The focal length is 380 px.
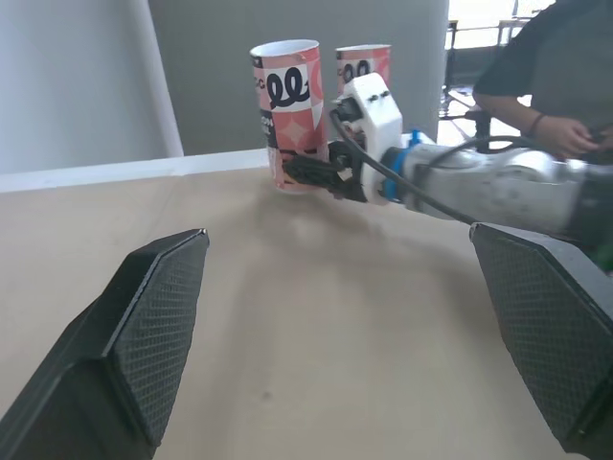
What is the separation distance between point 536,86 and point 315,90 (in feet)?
2.509

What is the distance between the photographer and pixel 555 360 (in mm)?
68

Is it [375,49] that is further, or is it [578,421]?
[375,49]

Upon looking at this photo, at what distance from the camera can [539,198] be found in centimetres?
25.7

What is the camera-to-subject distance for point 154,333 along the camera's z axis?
0.221 ft

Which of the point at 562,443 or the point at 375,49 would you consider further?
the point at 375,49

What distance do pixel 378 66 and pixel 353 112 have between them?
0.103 meters

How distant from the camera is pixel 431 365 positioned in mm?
246

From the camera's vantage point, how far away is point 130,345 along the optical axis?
60mm

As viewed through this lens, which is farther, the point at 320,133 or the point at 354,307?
the point at 320,133

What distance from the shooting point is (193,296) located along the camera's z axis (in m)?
0.087

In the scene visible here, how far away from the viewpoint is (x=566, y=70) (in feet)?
2.853

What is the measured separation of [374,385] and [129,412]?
0.202 metres

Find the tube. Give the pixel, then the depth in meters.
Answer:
(287, 96), 0.383 meters

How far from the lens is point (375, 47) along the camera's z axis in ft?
1.292

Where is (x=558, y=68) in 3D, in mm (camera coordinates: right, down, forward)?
(590, -374, 875)

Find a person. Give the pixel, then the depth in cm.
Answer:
(556, 77), 87.9 cm

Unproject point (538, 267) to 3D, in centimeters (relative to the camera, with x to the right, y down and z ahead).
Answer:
(4.5, 0.8, 7.2)

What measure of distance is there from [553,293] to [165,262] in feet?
0.240
